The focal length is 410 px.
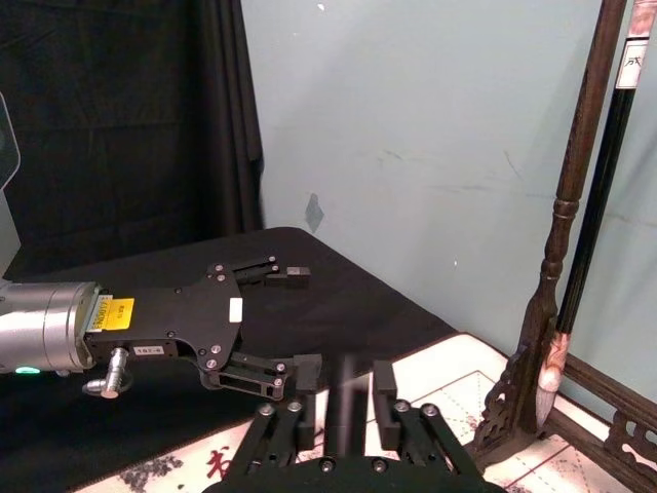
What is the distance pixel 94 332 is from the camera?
0.257m

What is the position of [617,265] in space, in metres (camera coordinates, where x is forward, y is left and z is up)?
(0.320, -0.233, -0.015)

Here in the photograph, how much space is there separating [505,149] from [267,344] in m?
0.323

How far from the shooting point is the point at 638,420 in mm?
228

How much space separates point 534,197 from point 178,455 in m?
0.381

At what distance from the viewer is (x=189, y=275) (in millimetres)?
628

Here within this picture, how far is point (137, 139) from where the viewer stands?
81.3 centimetres

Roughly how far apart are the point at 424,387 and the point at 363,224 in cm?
28.8

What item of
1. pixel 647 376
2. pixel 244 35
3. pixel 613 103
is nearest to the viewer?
pixel 613 103

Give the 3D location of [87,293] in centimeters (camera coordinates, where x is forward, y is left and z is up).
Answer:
(26.7, 15.8, -3.1)

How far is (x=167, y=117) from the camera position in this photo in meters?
0.834

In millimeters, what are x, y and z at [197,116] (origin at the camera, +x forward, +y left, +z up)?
(868, 276, 280)

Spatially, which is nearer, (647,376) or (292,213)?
(647,376)

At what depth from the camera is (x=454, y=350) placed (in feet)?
1.442

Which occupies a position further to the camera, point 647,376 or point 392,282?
point 392,282

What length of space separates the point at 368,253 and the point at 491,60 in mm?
320

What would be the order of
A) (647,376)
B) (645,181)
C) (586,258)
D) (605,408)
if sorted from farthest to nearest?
1. (605,408)
2. (647,376)
3. (645,181)
4. (586,258)

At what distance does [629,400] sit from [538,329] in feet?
0.195

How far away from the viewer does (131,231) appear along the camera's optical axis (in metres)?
0.861

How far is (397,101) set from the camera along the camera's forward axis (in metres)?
0.498

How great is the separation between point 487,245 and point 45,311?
391 millimetres

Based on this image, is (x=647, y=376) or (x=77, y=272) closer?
(x=647, y=376)

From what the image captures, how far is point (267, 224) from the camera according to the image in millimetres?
967
